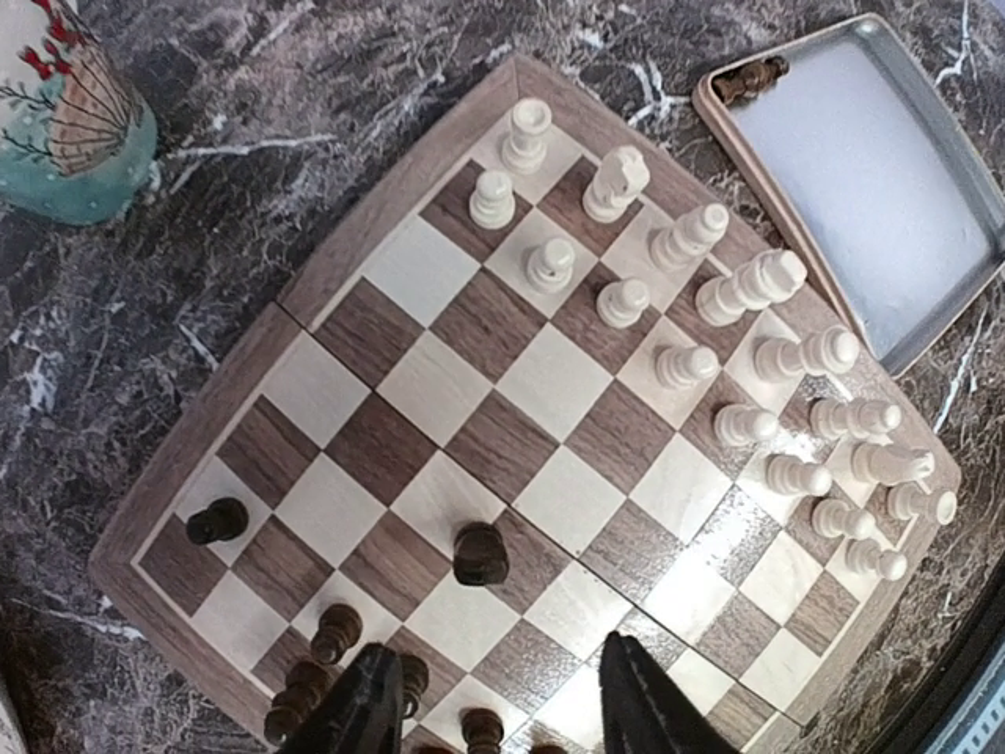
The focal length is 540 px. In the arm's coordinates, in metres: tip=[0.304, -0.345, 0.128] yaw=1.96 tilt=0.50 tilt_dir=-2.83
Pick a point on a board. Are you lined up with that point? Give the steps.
Board: pixel (413, 396)
Where the gripper would land: (493, 586)
Gap right in the picture ≈ -0.026 m
Gap up in the picture ≈ 0.056 m
Picture right, in the arm's axes = (cos(yaw), sin(yaw)) = (cos(1.96), sin(1.96)) = (-0.379, 0.925)
Picture up, in the arm's axes = (-sin(yaw), cos(yaw)) = (-0.925, -0.379)
Move = gap right × picture right + gap up × picture up = -0.026 × (-0.379, 0.925) + 0.056 × (-0.925, -0.379) = (-0.042, -0.045) m
Target = tip + move = (0.304, -0.345) + (-0.042, -0.045) = (0.262, -0.390) m
Length of the move = √((-0.042)² + (-0.045)²) = 0.062 m
Lined up (within 0.02 m)? 0.062 ≥ 0.02, so no
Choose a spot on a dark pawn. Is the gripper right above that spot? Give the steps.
Dark pawn: pixel (479, 556)
Where the gripper would land: (493, 586)
Gap right in the picture ≈ -0.004 m
Gap up in the picture ≈ 0.008 m
Picture right, in the arm's axes = (cos(yaw), sin(yaw)) = (cos(1.96), sin(1.96)) = (-0.379, 0.925)
Picture up, in the arm's axes = (-sin(yaw), cos(yaw)) = (-0.925, -0.379)
Move = gap right × picture right + gap up × picture up = -0.004 × (-0.379, 0.925) + 0.008 × (-0.925, -0.379) = (-0.006, -0.007) m
Target = tip + move = (0.304, -0.345) + (-0.006, -0.007) = (0.298, -0.352) m
Length of the move = √((-0.006)² + (-0.007)²) = 0.009 m
Lined up (within 0.02 m)? 0.009 < 0.02, so yes
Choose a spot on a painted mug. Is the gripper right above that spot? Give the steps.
Painted mug: pixel (79, 129)
Where the gripper would land: (493, 586)
Gap right in the picture ≈ -0.161 m
Gap up in the picture ≈ 0.160 m
Picture right, in the arm's axes = (cos(yaw), sin(yaw)) = (cos(1.96), sin(1.96)) = (-0.379, 0.925)
Picture up, in the arm's axes = (-sin(yaw), cos(yaw)) = (-0.925, -0.379)
Move = gap right × picture right + gap up × picture up = -0.161 × (-0.379, 0.925) + 0.160 × (-0.925, -0.379) = (-0.087, -0.210) m
Target = tip + move = (0.304, -0.345) + (-0.087, -0.210) = (0.217, -0.555) m
Length of the move = √((-0.087)² + (-0.210)²) = 0.227 m
Lined up (within 0.02 m)? 0.227 ≥ 0.02, so no
